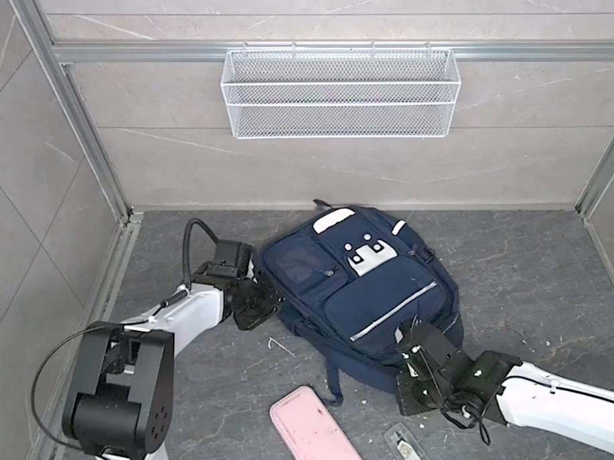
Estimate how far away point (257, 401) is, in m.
0.914
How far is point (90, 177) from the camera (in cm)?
113.5
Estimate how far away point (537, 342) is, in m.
0.999
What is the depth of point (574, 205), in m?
1.281
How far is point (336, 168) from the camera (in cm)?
118.0
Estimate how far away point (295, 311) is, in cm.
95.9
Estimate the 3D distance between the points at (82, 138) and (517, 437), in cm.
107.2
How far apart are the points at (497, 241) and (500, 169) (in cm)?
17.6
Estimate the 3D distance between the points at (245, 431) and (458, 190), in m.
0.766
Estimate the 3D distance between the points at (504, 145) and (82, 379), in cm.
98.2
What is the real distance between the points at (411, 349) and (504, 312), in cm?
45.5
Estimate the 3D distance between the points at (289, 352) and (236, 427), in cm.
17.5
